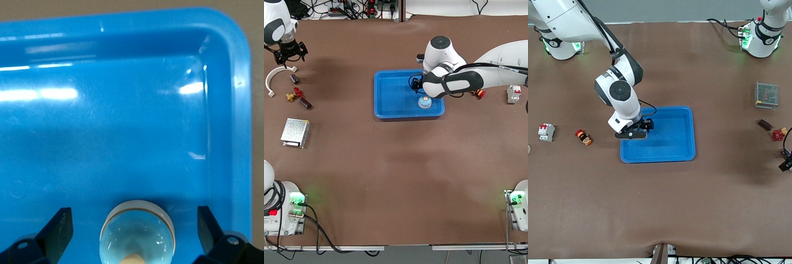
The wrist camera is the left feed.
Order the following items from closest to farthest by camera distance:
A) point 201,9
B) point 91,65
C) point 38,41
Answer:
point 201,9, point 38,41, point 91,65

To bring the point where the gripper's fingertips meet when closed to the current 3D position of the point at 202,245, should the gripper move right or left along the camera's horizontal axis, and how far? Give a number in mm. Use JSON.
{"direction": "right", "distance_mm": 42}

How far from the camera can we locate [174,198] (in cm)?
17.9

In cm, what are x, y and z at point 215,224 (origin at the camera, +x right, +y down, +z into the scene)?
(4.8, 5.3, 11.7)

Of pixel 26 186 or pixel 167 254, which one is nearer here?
pixel 167 254

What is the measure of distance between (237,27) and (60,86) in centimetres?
14.0

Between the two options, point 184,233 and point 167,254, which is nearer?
point 167,254

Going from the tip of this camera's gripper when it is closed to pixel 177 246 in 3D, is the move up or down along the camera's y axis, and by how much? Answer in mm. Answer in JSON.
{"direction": "down", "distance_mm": 41}

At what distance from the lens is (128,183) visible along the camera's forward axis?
18.3 centimetres

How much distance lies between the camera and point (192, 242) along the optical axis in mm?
181

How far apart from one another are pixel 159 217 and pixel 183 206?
0.026 metres

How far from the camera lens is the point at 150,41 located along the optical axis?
6.05 inches

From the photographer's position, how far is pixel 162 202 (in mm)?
180

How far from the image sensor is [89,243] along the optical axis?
19.3 centimetres

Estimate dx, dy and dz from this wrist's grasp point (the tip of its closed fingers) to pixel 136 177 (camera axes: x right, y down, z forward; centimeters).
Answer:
(0.1, -2.2, 1.7)

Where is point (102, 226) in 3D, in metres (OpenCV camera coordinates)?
(-0.024, 0.077, 0.176)

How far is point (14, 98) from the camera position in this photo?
189 millimetres

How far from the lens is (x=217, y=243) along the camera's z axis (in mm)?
99

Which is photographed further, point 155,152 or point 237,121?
point 155,152

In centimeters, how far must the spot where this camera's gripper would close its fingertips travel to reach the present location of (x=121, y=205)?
2.0

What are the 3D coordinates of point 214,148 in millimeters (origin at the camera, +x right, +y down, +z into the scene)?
(65, 13, 164)

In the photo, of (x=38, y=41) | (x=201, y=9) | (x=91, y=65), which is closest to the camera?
(x=201, y=9)

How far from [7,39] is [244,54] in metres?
0.163

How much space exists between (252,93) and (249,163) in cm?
6.0

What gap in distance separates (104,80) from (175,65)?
0.059 m

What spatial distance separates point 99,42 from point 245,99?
0.362ft

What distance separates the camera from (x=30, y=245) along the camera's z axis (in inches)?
4.22
